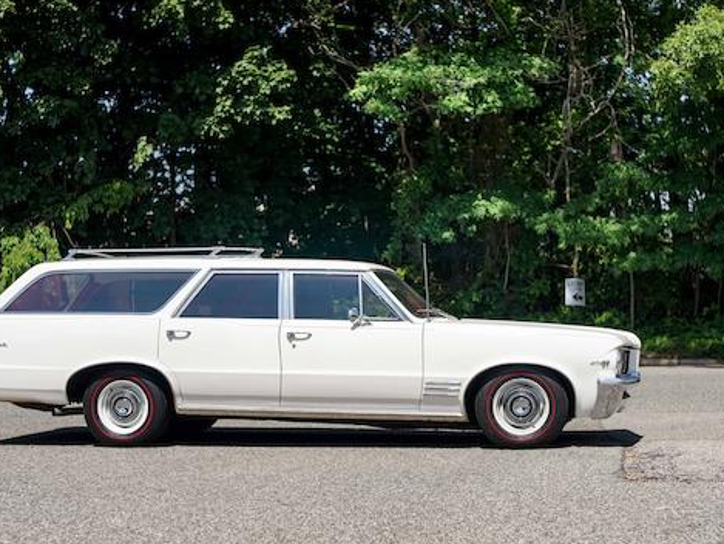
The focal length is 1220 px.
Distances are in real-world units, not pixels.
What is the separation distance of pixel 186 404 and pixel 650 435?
4.25m

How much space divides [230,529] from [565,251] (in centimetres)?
1908

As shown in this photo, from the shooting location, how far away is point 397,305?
1046 centimetres

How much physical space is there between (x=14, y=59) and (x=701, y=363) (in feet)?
46.2

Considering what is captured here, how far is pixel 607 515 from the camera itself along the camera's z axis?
7.10m

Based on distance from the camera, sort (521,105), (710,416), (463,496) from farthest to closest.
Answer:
(521,105) → (710,416) → (463,496)

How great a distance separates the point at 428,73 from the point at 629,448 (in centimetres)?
1312

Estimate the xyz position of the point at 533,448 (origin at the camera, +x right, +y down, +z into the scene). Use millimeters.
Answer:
(1440, 1485, 10212)

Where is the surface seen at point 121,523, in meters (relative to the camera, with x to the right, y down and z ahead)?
(-1.38, 1.44, 6.96)

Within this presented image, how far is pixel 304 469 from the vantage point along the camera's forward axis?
30.2 ft

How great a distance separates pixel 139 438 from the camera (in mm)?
10543

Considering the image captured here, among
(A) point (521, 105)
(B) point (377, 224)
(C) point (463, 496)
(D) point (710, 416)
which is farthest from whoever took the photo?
(B) point (377, 224)

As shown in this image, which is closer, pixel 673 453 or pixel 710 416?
pixel 673 453

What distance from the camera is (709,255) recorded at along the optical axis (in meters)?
22.9

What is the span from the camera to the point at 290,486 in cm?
834

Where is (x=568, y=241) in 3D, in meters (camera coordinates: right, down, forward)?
(3.92, -0.57, 23.08)

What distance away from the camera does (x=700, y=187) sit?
74.9 ft

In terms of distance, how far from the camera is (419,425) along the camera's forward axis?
10.6 meters

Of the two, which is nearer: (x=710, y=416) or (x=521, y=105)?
(x=710, y=416)

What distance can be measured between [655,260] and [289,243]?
8.33m

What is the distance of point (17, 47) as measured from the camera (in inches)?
921

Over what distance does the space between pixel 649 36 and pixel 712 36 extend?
3814 millimetres

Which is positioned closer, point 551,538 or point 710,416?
point 551,538
